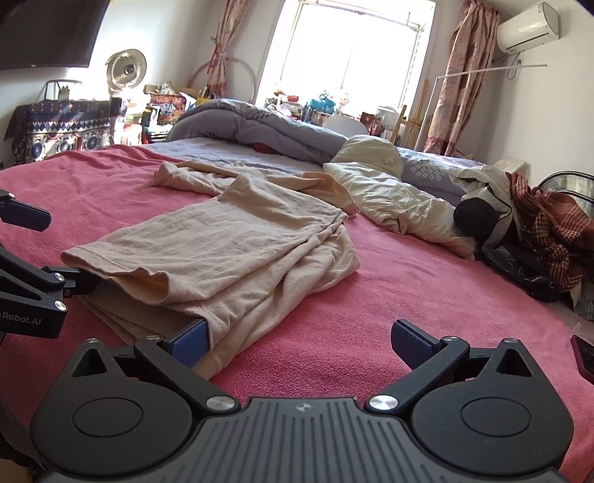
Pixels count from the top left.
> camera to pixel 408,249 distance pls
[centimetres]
49.6 cm
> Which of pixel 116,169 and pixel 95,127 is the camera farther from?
Pixel 95,127
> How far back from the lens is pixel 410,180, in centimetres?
105.8 cm
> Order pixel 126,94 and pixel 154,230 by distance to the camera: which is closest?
Pixel 154,230
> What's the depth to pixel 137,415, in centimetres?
4.5 cm
